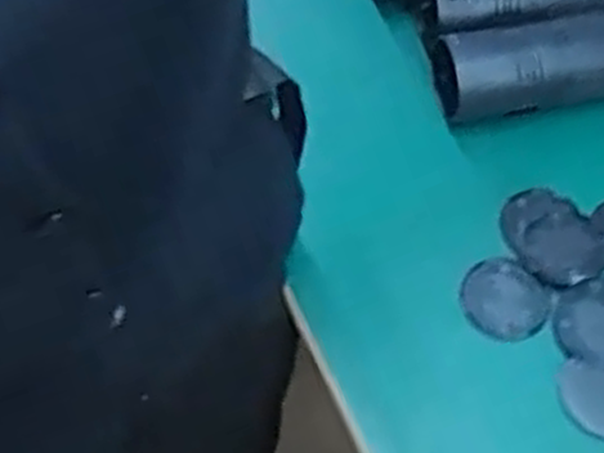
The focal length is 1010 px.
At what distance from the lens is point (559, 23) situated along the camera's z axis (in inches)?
24.42

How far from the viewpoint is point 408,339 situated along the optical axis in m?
0.56

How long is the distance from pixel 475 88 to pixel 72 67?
0.40 m

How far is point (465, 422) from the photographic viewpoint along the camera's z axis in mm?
538

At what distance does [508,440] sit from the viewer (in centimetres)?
53.5

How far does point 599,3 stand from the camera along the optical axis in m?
0.64

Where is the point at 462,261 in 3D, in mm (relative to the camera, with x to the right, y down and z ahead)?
(95, 21, 590)

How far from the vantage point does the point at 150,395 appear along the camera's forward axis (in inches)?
18.68

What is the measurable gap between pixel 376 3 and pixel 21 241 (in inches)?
17.84

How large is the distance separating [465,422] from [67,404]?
224mm

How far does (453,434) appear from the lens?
21.04 inches

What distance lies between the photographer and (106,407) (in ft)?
1.44

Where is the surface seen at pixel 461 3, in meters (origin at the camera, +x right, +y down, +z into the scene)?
(0.101, -0.141, 0.627)

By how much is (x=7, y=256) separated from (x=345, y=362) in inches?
11.60

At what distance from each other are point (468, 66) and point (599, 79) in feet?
0.32

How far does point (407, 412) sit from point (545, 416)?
2.93 inches

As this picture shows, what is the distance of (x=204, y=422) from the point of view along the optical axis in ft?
1.88

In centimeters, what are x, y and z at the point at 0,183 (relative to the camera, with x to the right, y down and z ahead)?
(-7.5, -1.1, 25.7)
